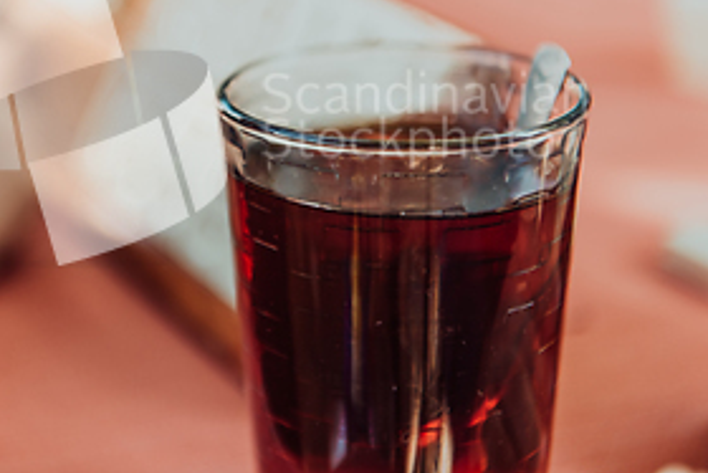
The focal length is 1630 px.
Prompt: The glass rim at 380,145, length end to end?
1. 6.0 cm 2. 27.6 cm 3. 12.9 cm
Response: 1. 6.0 cm

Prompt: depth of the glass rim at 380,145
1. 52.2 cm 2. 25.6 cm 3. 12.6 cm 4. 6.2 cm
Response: 2. 25.6 cm

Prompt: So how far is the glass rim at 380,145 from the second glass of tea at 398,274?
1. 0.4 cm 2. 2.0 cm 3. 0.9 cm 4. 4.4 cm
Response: 2. 2.0 cm

